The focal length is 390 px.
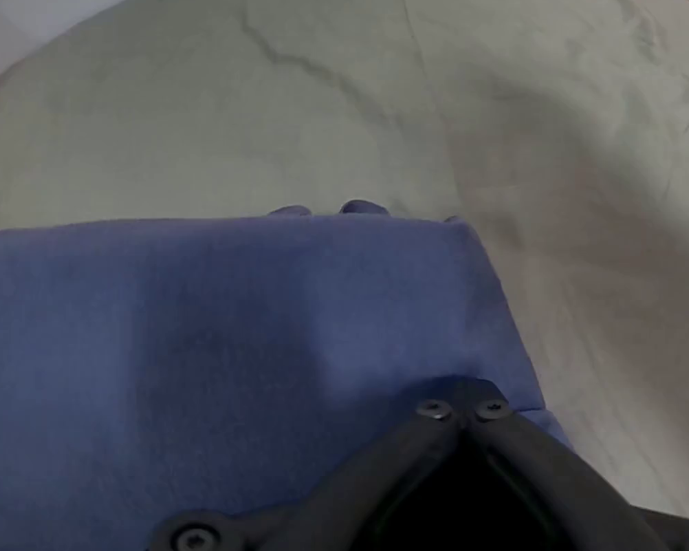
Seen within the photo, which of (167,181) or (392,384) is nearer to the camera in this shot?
(392,384)

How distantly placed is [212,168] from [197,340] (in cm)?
12.9

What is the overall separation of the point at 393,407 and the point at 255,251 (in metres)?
0.070

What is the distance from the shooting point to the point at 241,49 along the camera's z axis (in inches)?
12.76

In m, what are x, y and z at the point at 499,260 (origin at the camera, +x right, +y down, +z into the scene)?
(0.064, -0.006, 0.154)

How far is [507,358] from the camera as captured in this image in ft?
0.392

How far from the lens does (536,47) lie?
24.9 cm

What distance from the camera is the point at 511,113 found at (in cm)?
20.4

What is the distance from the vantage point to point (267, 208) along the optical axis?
0.196 m

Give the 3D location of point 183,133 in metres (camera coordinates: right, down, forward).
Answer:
(-0.119, -0.092, 0.255)

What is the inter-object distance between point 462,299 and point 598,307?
62 millimetres

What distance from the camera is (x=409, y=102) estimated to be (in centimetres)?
22.6

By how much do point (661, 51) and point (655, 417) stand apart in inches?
13.26

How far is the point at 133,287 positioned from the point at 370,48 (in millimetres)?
252

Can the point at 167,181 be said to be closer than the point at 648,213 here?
No

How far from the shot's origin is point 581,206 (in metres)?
0.158

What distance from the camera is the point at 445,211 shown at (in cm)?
17.3

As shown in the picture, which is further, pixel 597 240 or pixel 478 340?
pixel 597 240

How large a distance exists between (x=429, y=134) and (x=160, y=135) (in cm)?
19.5

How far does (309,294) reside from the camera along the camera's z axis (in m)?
0.129

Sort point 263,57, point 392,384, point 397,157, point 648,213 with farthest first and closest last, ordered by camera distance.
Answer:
point 263,57, point 397,157, point 648,213, point 392,384

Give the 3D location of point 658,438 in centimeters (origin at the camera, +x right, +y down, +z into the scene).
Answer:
(10.4, 6.5, 10.0)

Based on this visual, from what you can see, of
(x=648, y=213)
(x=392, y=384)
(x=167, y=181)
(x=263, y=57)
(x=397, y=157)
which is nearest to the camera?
(x=392, y=384)
